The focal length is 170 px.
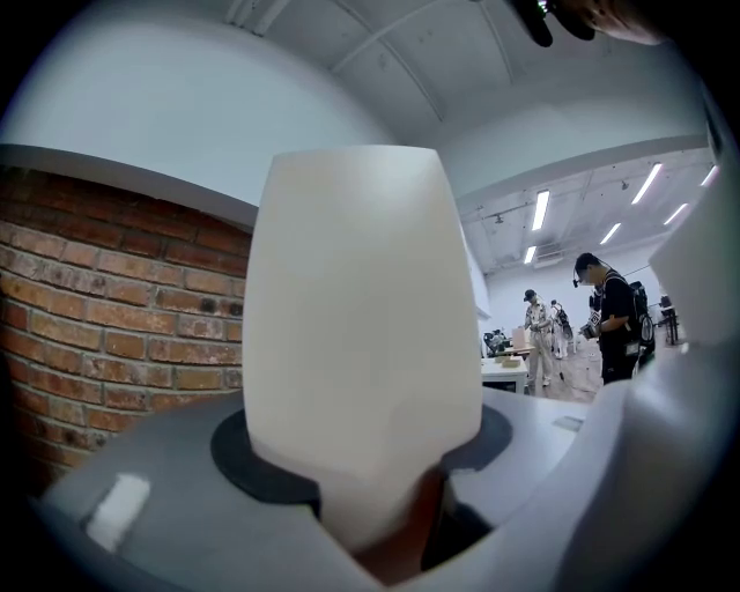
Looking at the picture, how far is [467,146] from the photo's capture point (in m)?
1.208

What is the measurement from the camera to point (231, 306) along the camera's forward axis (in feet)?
1.245

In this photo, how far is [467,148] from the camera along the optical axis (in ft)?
3.953

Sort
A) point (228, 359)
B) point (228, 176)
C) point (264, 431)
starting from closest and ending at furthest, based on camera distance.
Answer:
1. point (264, 431)
2. point (228, 176)
3. point (228, 359)

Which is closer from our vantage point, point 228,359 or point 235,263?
point 228,359

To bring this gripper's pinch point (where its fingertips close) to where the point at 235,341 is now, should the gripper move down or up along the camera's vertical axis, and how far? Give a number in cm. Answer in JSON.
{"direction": "down", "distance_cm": 6.6}

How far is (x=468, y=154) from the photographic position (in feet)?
3.917

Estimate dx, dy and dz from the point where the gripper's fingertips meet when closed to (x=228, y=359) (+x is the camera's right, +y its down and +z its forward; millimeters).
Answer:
(-351, 106, 237)

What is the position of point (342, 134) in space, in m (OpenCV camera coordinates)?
(-0.124, -0.793, 0.681)

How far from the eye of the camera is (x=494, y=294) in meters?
4.842

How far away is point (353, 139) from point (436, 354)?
43.27 inches

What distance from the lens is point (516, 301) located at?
14.036 feet

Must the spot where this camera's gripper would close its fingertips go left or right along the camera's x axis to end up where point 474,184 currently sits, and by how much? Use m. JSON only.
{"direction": "right", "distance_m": 0.854}

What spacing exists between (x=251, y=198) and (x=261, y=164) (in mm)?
124

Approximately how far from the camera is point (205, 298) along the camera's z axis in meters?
0.331

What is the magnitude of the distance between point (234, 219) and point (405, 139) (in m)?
2.241

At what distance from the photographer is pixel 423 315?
5.0 cm

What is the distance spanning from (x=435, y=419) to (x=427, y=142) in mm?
2298

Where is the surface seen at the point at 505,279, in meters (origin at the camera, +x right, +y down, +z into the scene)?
(4.306, -0.476, 4.622)

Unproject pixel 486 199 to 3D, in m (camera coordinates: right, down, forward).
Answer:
(1.003, -0.808, 1.209)

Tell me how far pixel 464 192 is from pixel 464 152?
0.504 metres

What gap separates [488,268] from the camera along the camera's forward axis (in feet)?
16.052

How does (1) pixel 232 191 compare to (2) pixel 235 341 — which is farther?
(2) pixel 235 341

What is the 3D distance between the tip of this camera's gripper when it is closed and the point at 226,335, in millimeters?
436

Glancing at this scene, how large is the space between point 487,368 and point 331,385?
1.807 meters

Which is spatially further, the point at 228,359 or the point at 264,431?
the point at 228,359

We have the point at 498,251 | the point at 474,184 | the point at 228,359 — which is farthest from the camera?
the point at 498,251
